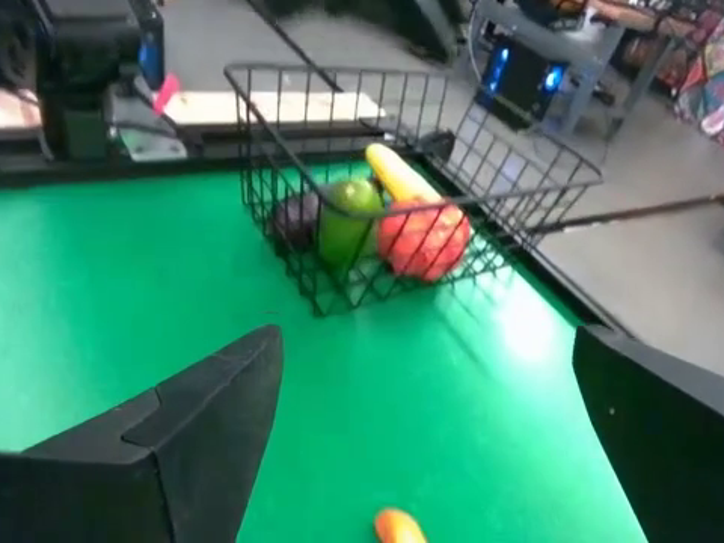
For this image, determine the depth of the surface at <569, 503>. (in millimeters) Return JSON.

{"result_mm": 312}

From where this photo was taken, how far away is the surface at <625, 311> in millimeters? Return JSON.

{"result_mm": 1955}

Can you tell if the surface at <355, 175> is more than 750mm away from the camera? Return JSON.

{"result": false}

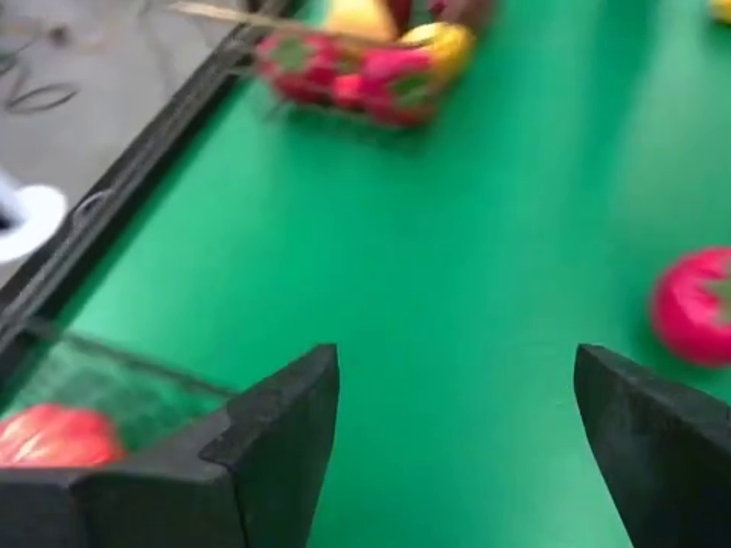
For this image, determine the depth of the surface at <526, 105>. (in millimeters) Return JSON.

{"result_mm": 437}

From where this photo was taken, how far away is the surface at <198, 328> in millimeters? Return JSON.

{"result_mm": 372}

Can you tell if the surface at <265, 390> is more than 100mm away from the camera? Return JSON.

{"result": false}

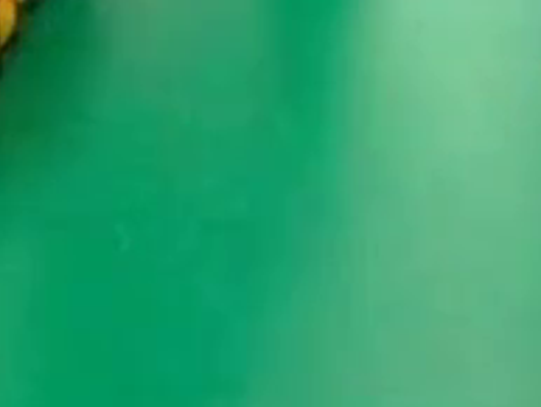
For this image, determine the depth of the surface at <452, 380>. (in millimeters) Return JSON.

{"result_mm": 321}

From where this photo was taken, how far away is the surface at <163, 197> in millimeters? Return JSON.

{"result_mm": 399}

Can you tell if the surface at <483, 77> is more than 700mm away from the camera? Return JSON.

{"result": false}

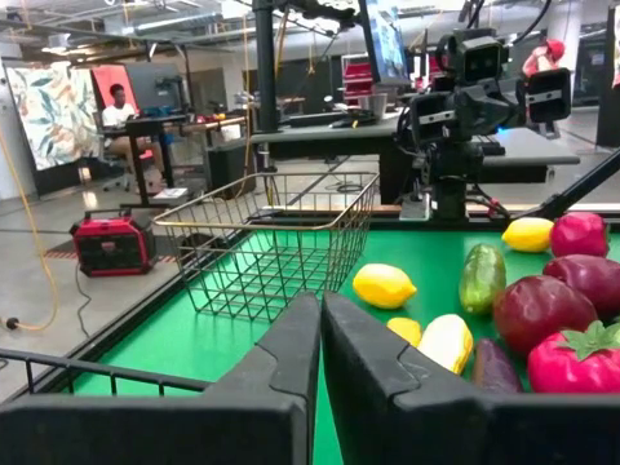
For this image, determine the depth of the surface at <39, 156>. (in millimeters) Return JSON.

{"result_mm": 5203}

From where this photo was taken, how far away is the surface at <565, 238> in millimeters? Return JSON.

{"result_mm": 559}

Can you tell if the surface at <235, 63> is more than 2500mm away from the camera? Return JSON.

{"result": true}

